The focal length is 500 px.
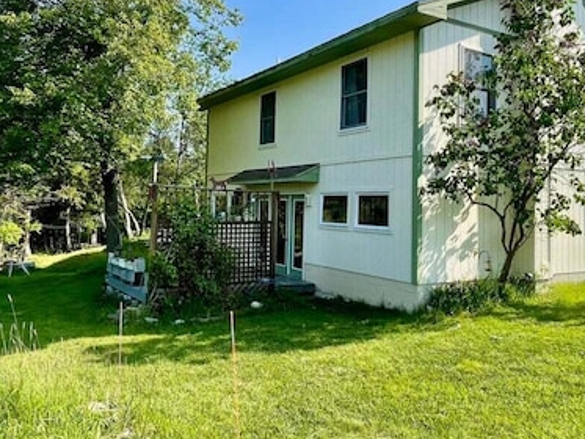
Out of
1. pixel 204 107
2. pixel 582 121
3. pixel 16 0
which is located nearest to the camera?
pixel 582 121

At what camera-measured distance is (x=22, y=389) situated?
4.22m

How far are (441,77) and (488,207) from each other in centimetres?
270

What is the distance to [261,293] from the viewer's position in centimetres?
1113

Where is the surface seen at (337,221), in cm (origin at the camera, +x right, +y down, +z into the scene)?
(102, 3, 1127)

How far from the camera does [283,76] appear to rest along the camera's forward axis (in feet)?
42.5

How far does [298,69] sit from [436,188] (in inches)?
200

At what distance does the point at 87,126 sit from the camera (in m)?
12.9

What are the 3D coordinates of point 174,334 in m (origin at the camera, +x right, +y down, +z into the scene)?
(-1.91, 1.85, 8.36)

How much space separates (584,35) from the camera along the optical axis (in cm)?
1139

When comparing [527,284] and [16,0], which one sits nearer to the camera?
[527,284]

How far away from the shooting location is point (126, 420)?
4.44 m

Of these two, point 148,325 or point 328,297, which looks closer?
point 148,325

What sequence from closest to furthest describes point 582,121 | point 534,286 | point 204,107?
point 582,121, point 534,286, point 204,107

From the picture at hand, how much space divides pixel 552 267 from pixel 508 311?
259cm

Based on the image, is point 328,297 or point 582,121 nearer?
point 582,121

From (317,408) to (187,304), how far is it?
5.35m

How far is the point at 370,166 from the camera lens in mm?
10303

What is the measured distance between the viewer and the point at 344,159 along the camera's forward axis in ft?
36.3

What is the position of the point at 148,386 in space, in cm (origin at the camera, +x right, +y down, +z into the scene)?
(-158, 181, 568)

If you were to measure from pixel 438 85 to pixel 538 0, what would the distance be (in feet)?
7.77

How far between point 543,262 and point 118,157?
36.3 ft

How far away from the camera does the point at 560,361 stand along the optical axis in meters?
6.45
